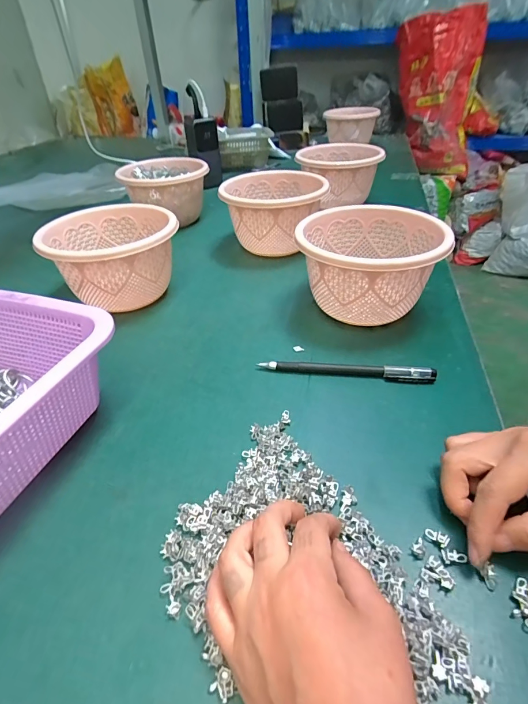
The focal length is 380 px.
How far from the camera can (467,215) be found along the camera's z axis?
1.968 meters

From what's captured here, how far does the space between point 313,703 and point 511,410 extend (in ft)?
4.481

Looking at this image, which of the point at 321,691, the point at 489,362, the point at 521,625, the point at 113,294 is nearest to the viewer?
the point at 321,691

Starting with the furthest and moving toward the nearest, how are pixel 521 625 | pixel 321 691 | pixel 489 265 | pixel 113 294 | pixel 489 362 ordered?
pixel 489 265
pixel 489 362
pixel 113 294
pixel 521 625
pixel 321 691

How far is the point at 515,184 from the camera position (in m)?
1.963

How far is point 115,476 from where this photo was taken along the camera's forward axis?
0.875 ft

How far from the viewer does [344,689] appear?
0.131m

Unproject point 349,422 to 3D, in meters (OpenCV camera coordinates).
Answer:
(0.067, 0.056, 0.298)

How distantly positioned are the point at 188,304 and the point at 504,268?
2.018m

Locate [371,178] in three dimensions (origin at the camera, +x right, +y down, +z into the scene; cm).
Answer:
(18.1, -29.2, 63.4)

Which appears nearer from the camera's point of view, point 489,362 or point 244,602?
point 244,602

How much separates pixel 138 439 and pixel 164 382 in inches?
2.52

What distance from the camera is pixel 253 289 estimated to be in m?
0.469

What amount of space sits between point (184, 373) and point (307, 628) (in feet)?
0.785

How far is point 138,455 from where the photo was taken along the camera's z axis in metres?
0.279

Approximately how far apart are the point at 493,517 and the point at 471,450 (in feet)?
0.133

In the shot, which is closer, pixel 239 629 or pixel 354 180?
pixel 239 629

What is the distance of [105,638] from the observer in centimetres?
19.4

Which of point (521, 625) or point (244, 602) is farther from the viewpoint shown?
point (521, 625)

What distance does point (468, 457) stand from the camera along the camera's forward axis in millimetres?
224

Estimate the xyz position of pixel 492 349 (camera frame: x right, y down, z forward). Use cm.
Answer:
(89.7, -1.0, 147.9)

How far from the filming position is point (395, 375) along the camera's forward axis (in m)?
0.328

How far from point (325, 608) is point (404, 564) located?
3.54 inches
